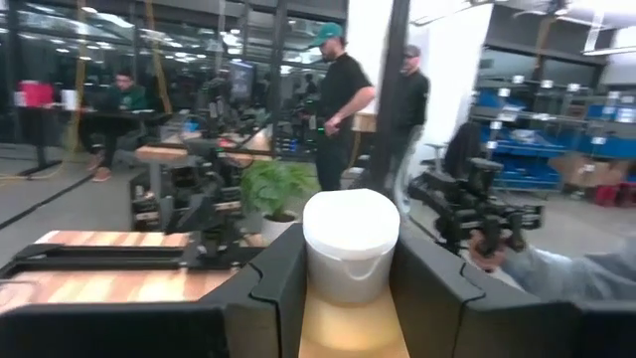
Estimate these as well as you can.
In the frame, is the white cap at pixel (350,217) to the right or to the left of the grey hoodie?
left
To be placed on the white cap at pixel (350,217), does the grey hoodie have to go down or up in the frame?
up
Is the white cap at pixel (350,217) less than 1 cm wide from edge to edge? (Y/N)
N
Relative to the camera, is the white cap at pixel (350,217) closer or farther than the grey hoodie?
closer
